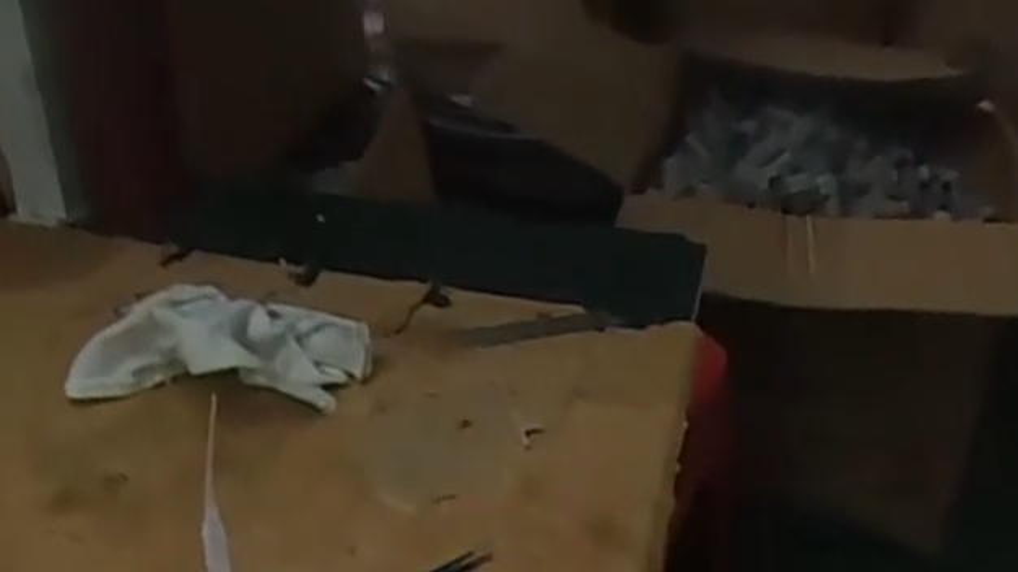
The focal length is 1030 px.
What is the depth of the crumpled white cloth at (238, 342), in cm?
49.3
